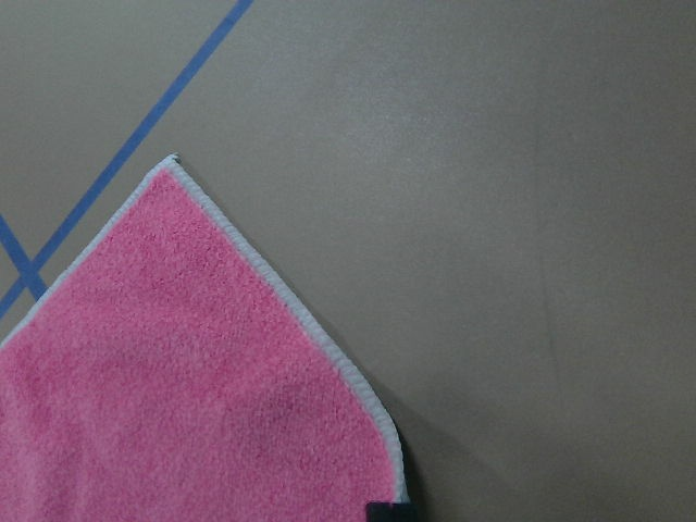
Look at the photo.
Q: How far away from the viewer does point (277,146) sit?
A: about 24.5cm
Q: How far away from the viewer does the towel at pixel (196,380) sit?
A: about 22.0cm
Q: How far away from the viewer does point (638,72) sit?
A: about 18.8cm
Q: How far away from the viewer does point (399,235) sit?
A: about 20.8cm
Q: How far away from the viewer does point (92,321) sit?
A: about 25.4cm
